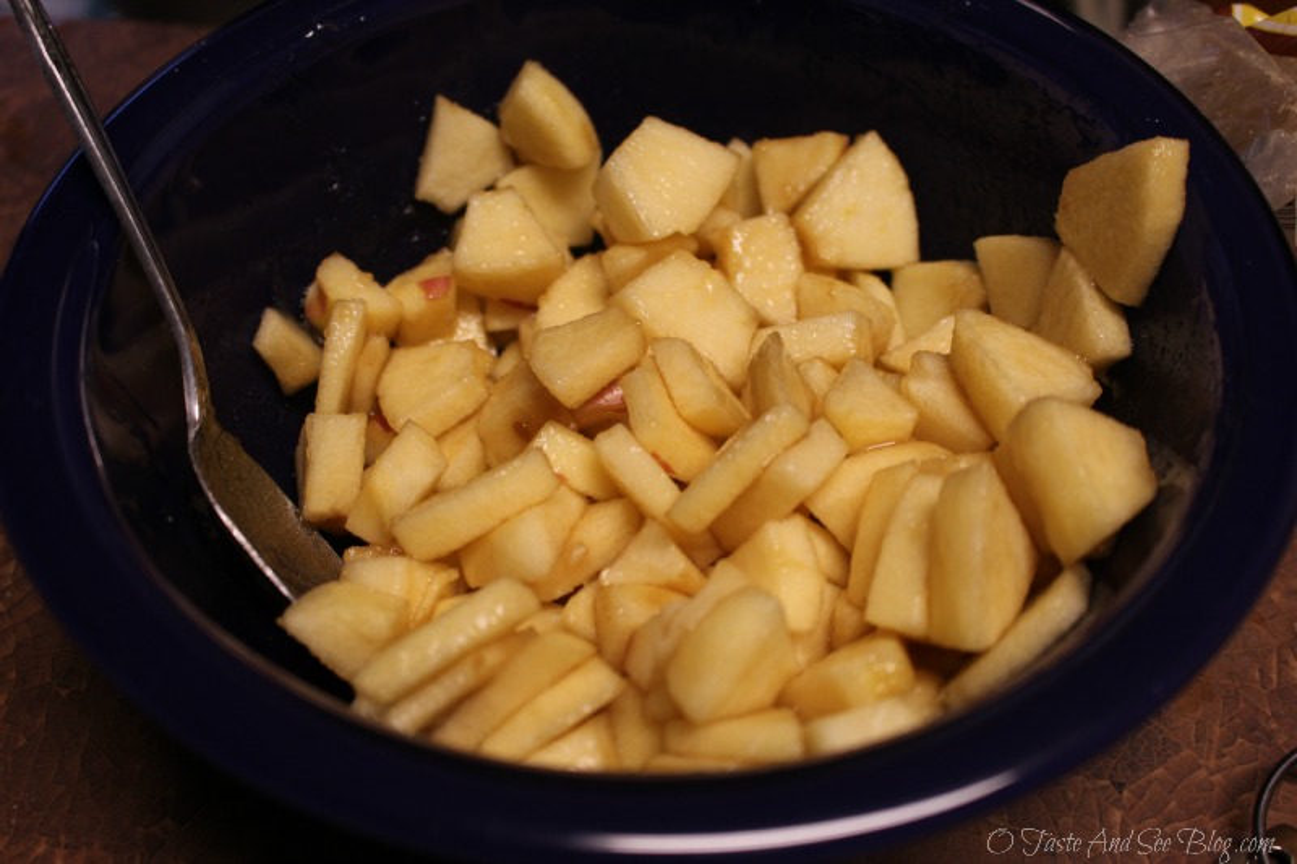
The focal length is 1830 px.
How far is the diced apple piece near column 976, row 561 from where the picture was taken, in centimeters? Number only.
32
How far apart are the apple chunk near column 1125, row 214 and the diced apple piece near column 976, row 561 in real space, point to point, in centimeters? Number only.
9
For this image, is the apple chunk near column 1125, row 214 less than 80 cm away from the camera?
yes
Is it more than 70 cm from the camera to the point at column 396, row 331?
no
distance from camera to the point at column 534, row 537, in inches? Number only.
14
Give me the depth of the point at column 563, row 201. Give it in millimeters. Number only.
448
